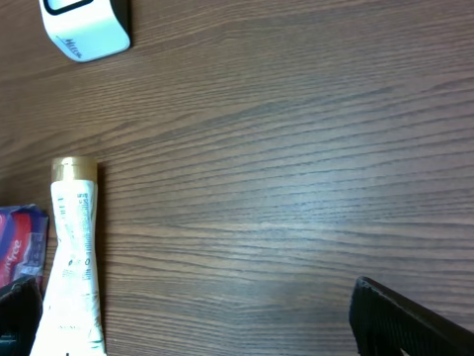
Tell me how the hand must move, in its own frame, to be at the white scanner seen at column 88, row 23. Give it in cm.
You'd move 11.9 cm left, 7.9 cm up and 31.8 cm forward.

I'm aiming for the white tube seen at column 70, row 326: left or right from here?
Confirmed: left.

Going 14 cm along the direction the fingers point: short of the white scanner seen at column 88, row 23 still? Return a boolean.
True

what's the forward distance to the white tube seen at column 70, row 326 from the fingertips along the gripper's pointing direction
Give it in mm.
148 mm forward.

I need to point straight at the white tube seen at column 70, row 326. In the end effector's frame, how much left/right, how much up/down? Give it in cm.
The sideways and vertical offset from the gripper's axis to the white tube seen at column 70, row 326 is 12.1 cm left and 19.0 cm down.

